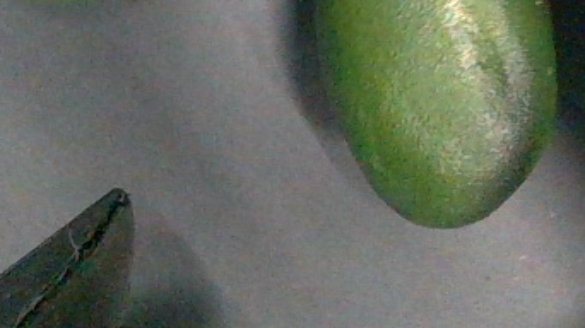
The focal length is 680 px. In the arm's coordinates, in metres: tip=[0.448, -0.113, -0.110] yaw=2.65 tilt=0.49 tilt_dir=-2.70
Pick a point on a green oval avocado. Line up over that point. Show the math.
Green oval avocado: at (433, 16)
Going straight down, the gripper lands at: (282, 103)
Offset right in the picture ≈ 0.019 m
Offset up in the picture ≈ 0.028 m
Picture right, in the arm's axes = (cos(yaw), sin(yaw)) = (cos(2.65), sin(2.65)) = (-0.882, 0.472)
Picture up, in the arm's axes = (-sin(yaw), cos(yaw)) = (-0.472, -0.882)
Move = offset right × picture right + offset up × picture up = 0.019 × (-0.882, 0.472) + 0.028 × (-0.472, -0.882) = (-0.030, -0.016) m
Goal = tip + move = (0.448, -0.113) + (-0.030, -0.016) = (0.418, -0.129) m
Distance to move = √((-0.030)² + (-0.016)²) = 0.034 m
Lined up before moving (within 0.02 m)? 0.034 ≥ 0.02, so no
